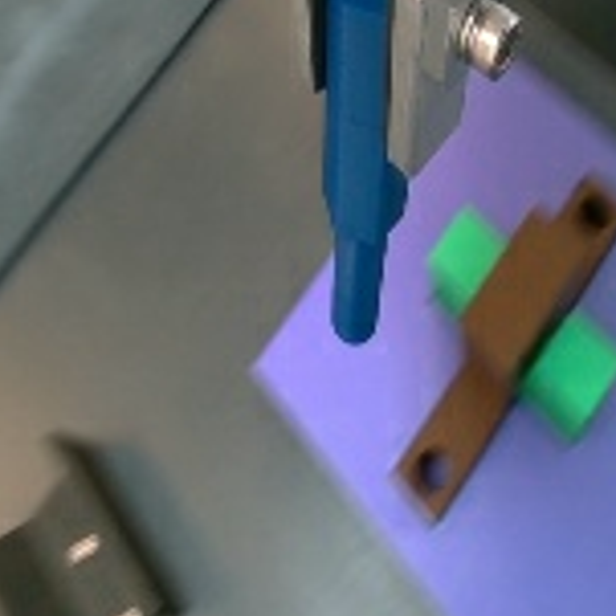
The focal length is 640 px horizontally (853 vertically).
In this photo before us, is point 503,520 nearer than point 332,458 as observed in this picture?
Yes

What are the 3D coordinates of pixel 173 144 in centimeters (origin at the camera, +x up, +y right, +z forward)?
(10.3, -11.2, 53.0)

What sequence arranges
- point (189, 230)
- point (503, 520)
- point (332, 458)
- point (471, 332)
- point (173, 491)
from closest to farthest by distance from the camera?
point (471, 332) < point (503, 520) < point (332, 458) < point (173, 491) < point (189, 230)

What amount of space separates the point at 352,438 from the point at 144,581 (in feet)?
0.48

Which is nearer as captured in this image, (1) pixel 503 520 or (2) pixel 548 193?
(1) pixel 503 520

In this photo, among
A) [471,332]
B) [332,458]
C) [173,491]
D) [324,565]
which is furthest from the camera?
[173,491]

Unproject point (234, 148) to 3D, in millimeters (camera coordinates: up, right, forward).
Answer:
(98, -59, 515)

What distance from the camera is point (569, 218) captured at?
1.224 ft

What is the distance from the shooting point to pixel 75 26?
52.2cm

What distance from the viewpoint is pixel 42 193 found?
0.54m

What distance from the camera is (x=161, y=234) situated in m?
0.52

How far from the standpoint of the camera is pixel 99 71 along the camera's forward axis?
53.4cm

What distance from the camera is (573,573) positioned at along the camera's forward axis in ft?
1.11

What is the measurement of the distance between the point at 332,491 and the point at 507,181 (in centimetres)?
19.2

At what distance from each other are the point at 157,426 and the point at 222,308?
79 millimetres

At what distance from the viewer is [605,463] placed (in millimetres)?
347

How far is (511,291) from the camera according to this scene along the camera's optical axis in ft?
0.99

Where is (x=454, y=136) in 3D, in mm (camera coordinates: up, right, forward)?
(85, 97, 411)

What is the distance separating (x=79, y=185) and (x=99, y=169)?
2.0 cm

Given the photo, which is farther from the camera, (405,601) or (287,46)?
(287,46)

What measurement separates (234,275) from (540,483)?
0.811 ft

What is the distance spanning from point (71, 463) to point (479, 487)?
26.4 cm

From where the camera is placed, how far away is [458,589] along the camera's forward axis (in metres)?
0.35
